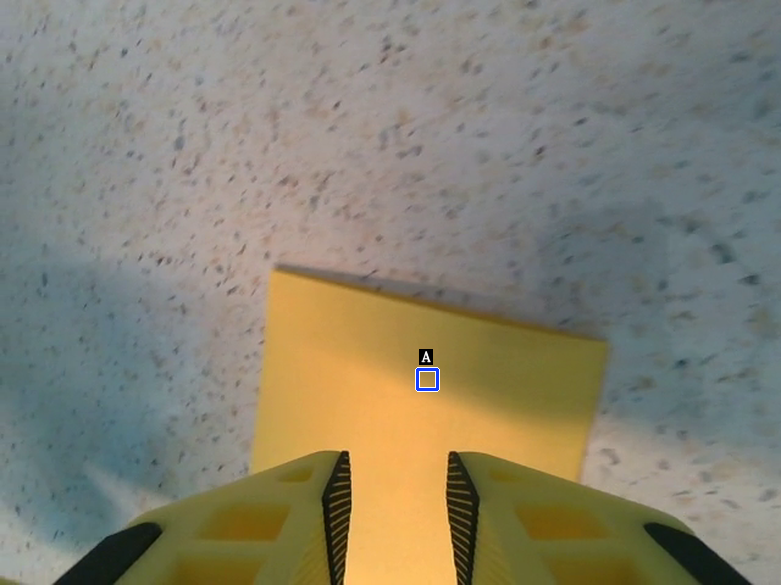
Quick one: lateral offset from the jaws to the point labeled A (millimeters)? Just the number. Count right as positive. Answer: +8
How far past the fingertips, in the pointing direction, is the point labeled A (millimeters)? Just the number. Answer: 38
